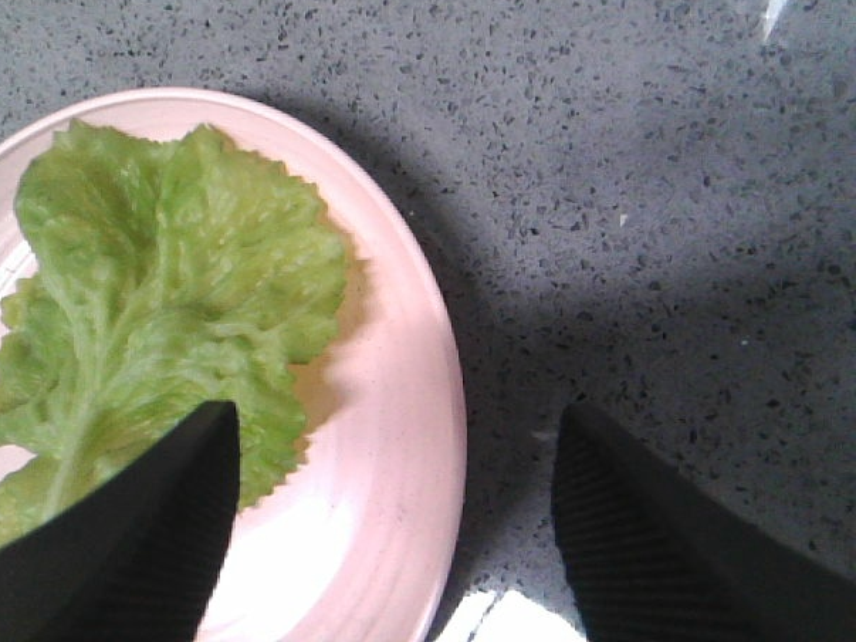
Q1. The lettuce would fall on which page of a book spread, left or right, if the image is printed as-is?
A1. Left

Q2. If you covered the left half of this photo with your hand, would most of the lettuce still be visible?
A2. No

